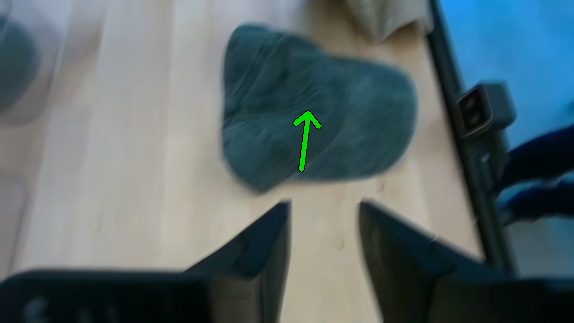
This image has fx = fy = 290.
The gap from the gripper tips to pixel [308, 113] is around nineteen centimetres.
